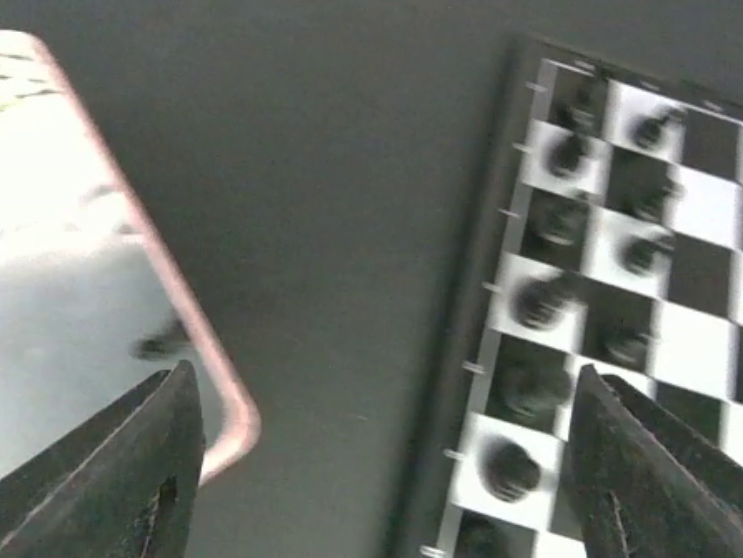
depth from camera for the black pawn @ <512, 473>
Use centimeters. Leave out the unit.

22.6

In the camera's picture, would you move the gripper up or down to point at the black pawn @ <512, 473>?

down

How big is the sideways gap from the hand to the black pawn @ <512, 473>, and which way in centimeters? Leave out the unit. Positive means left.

-4.3

